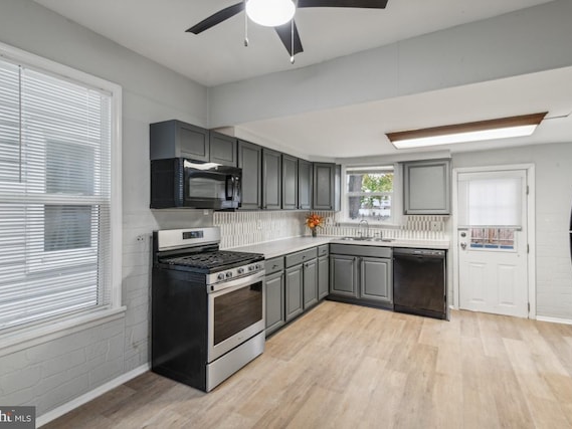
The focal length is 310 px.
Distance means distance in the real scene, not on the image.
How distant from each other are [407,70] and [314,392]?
100 inches

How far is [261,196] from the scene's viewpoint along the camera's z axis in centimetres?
366

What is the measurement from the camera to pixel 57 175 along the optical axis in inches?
83.7

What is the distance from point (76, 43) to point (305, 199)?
324 cm

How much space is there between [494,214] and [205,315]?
13.2ft

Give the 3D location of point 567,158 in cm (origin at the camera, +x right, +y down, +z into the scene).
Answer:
(353, -71, 384)

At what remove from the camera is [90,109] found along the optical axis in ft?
7.55

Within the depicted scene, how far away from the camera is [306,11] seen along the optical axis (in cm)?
197

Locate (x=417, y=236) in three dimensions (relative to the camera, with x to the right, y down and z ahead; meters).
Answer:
(2.01, 0.34, 4.69)

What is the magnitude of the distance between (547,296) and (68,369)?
519 cm

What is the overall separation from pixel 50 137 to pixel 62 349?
1.45 meters

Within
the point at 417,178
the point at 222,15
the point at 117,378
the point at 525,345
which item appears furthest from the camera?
the point at 417,178

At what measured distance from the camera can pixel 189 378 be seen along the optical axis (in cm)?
245

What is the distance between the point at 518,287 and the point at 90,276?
490 cm

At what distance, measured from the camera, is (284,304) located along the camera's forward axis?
11.6 ft

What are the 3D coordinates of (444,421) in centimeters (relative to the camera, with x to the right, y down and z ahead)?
(106, 138, 205)

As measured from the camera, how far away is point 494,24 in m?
2.03

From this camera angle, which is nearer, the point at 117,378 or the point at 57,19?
the point at 57,19

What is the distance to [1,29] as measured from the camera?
5.99ft

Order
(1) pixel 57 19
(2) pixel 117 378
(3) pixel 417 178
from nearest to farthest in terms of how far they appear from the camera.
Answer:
(1) pixel 57 19 → (2) pixel 117 378 → (3) pixel 417 178

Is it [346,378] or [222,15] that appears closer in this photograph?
[222,15]

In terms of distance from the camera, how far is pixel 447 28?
215 cm

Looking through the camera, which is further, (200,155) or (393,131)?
(393,131)
